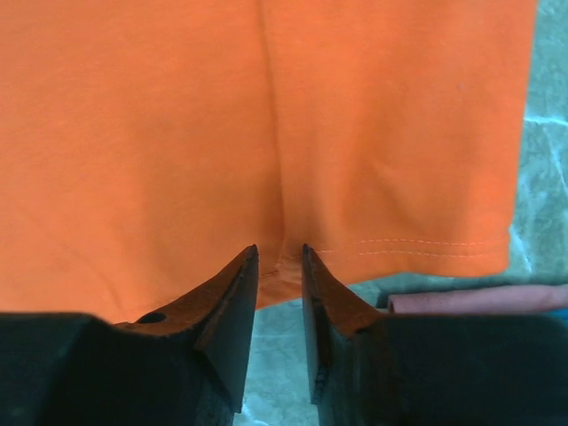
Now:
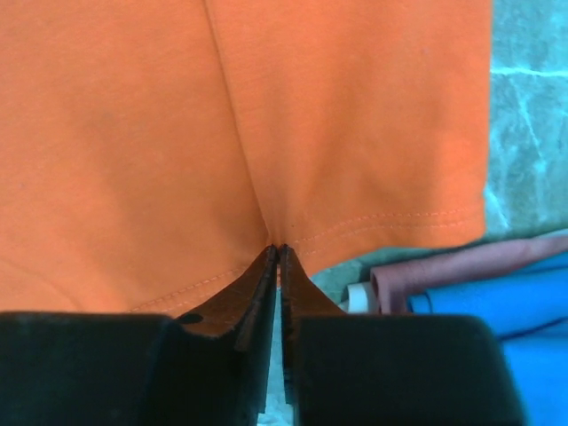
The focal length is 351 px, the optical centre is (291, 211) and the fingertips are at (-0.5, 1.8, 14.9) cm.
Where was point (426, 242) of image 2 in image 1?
[443, 271]
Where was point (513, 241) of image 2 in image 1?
[536, 286]
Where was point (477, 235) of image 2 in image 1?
[496, 270]
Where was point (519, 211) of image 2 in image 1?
[545, 257]
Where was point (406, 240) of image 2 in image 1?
[423, 267]
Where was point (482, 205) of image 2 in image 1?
[505, 242]
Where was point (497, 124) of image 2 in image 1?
[527, 169]
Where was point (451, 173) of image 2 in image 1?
[477, 207]
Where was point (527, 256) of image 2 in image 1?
[549, 303]
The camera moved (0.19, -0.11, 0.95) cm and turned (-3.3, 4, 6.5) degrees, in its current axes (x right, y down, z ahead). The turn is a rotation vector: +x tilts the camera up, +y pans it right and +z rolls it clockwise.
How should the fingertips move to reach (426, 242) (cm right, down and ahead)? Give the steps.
Same point in image 1: (443, 271)
Lens distortion: small
With the camera's turn undone = (443, 271) rotated by (3.3, -4, -6.5) degrees = (418, 233)
Shift in y = 233 - 242 = -9 px, too small to triangulate
Estimated depth ≈ 15.5 cm
Right of the camera = (x - centre x) * depth / focal length = (426 - 291) * 15.5 / 351 = 6.0 cm
Down from the camera = (y - centre y) * depth / focal length = (242 - 211) * 15.5 / 351 = 1.4 cm
From the fingertips = (right, down, depth) - fingertips = (6.0, 1.4, 15.5) - (-0.5, 1.8, 14.9) = (6.5, -0.4, 0.6) cm
Would closing now pinch that exact spot? no
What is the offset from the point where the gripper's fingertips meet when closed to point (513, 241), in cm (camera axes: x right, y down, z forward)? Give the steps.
Same point in image 1: (536, 286)
Lens distortion: small
With the camera's turn undone = (536, 286) rotated by (3.3, -4, -6.5) degrees = (505, 237)
Shift in x = 505 - 513 = -8 px, too small to triangulate
Estimated depth ≈ 17.2 cm
Right of the camera = (x - centre x) * depth / focal length = (513 - 291) * 17.2 / 351 = 10.9 cm
Down from the camera = (y - centre y) * depth / focal length = (241 - 211) * 17.2 / 351 = 1.5 cm
From the fingertips = (right, down, depth) - fingertips = (10.9, 1.5, 17.2) - (-0.5, 1.8, 14.9) = (11.4, -0.3, 2.3) cm
Would closing now pinch that exact spot? no
